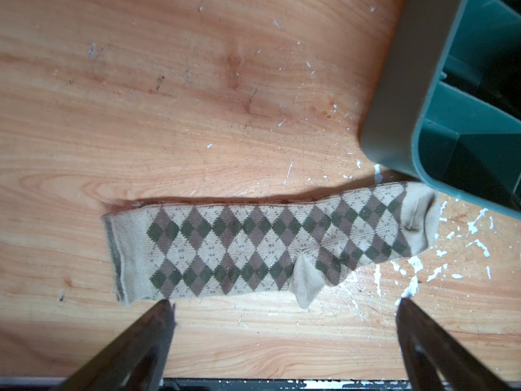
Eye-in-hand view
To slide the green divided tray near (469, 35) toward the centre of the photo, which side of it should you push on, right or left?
right
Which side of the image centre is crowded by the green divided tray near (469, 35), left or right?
right
